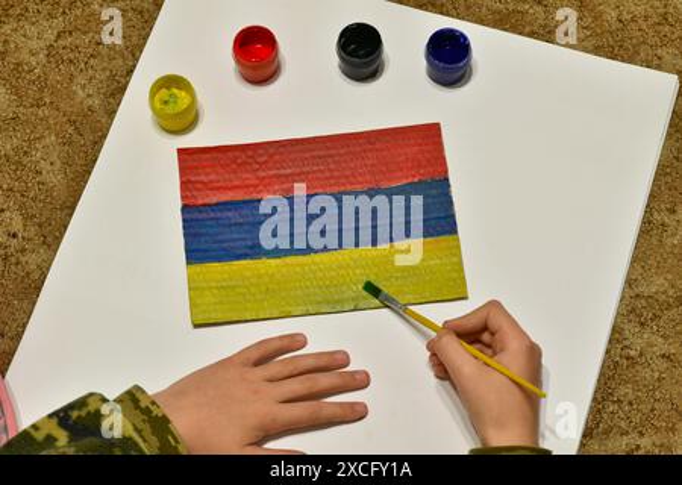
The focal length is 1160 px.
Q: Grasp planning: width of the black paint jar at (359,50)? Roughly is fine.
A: 34 mm
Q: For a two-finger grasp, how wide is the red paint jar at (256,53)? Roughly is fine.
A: 33 mm
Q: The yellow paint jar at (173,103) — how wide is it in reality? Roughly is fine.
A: 35 mm
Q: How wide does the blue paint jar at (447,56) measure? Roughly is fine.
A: 33 mm
